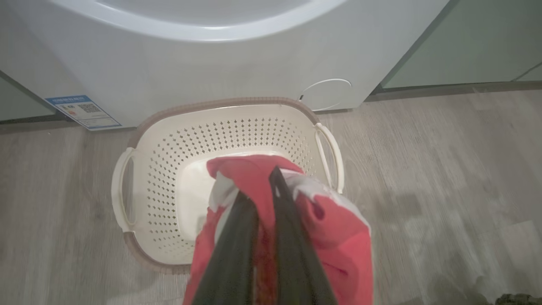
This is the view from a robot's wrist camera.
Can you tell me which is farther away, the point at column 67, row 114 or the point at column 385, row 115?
The point at column 385, row 115
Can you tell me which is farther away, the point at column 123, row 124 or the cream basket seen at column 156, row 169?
The point at column 123, row 124
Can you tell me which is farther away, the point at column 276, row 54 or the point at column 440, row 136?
The point at column 440, row 136
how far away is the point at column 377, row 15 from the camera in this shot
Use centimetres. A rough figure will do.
~28 centimetres
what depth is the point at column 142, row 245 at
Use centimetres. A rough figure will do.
~27 centimetres
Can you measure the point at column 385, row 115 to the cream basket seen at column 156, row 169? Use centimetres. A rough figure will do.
~57 centimetres
